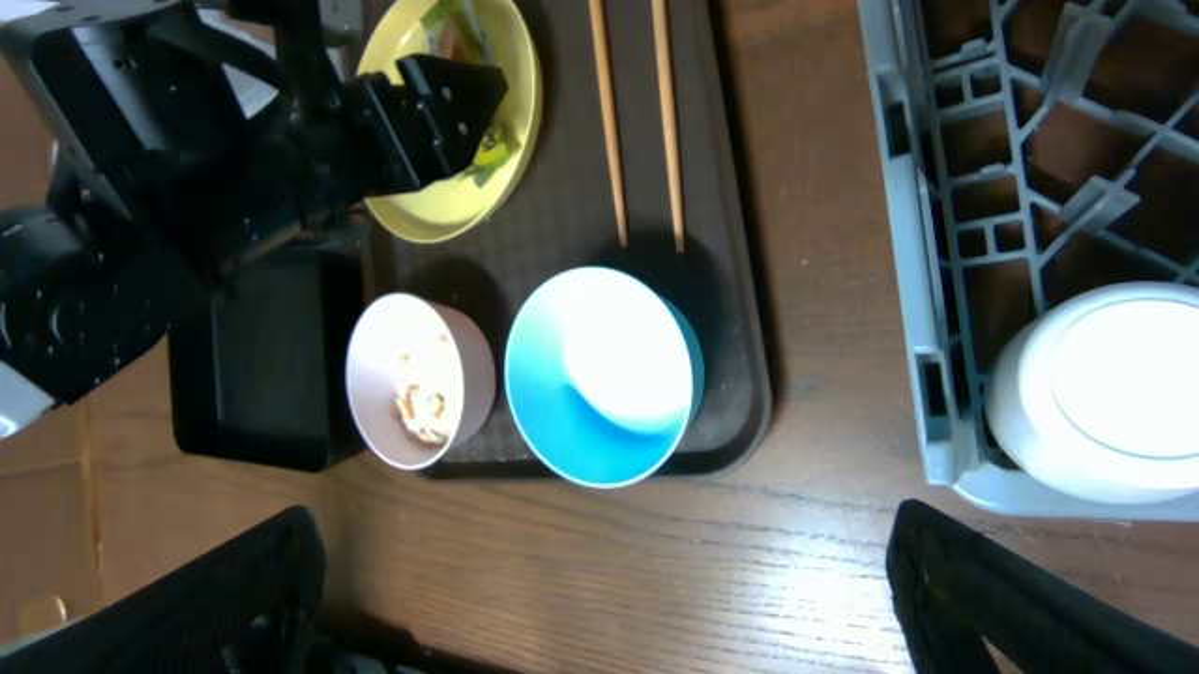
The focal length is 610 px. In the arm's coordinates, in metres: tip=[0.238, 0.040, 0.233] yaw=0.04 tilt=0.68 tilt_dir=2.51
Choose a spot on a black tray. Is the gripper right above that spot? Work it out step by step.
Black tray: at (547, 234)
Going straight down, the gripper lands at: (860, 393)
Error right in the picture ≈ -0.190 m
Error up in the picture ≈ 0.092 m
Picture right, in the arm's axes = (cos(yaw), sin(yaw)) = (cos(0.04), sin(0.04)) = (0.999, 0.040)
Picture up, in the arm's axes = (-sin(yaw), cos(yaw)) = (-0.040, 0.999)
Move = error right * picture right + error up * picture up = -0.190 * (0.999, 0.040) + 0.092 * (-0.040, 0.999) = (-0.193, 0.084) m
Goal = tip + move = (0.238, 0.040) + (-0.193, 0.084) = (0.045, 0.124) m
Distance to move = sqrt((-0.193)^2 + 0.084^2) = 0.210 m
Lined up (within 0.02 m)? 0.210 >= 0.02, so no
